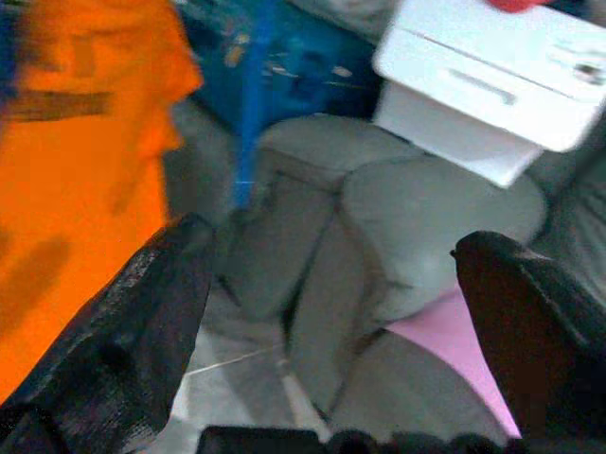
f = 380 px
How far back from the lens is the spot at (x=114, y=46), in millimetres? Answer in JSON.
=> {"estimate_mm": 313}
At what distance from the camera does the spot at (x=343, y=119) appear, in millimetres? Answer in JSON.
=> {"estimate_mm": 829}
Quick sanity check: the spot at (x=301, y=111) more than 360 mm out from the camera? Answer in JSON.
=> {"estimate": true}
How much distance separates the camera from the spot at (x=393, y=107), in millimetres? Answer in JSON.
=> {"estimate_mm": 795}
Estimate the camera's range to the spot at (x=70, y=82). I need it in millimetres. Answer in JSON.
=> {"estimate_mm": 273}
